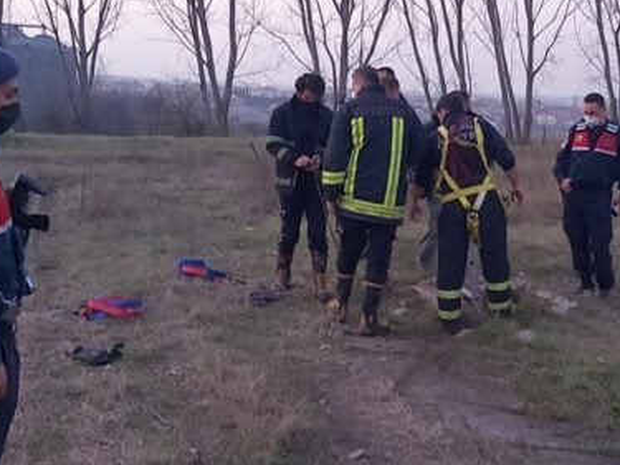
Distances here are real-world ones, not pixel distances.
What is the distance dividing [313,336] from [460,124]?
1713 mm

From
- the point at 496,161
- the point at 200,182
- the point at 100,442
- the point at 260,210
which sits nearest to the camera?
the point at 100,442

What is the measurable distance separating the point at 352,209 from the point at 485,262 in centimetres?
110

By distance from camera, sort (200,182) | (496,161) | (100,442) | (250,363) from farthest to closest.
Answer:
(200,182), (496,161), (250,363), (100,442)

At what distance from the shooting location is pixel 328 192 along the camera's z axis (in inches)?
281

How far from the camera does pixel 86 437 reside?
5083 millimetres

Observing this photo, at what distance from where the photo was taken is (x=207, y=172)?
19.7 m

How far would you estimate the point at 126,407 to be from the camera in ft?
18.1

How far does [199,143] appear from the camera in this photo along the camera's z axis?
29.1m

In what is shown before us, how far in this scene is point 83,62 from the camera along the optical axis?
1558 inches

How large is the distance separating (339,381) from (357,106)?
6.04ft

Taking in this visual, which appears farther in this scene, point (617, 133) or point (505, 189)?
point (505, 189)

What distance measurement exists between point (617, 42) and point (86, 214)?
102ft

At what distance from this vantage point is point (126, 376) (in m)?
6.01

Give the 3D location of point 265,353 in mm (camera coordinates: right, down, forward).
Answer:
(-271, 735, 6718)

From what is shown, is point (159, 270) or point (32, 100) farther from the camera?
point (32, 100)

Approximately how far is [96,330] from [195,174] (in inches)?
492

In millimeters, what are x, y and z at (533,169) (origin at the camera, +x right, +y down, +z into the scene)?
(4348, -1223, 21195)

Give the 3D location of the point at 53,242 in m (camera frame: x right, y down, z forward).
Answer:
(-2.66, 0.10, 11.53)

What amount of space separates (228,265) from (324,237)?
5.68ft

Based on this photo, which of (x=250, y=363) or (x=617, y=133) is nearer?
(x=250, y=363)

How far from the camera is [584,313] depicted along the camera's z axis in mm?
8152

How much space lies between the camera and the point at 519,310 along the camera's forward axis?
7.93m
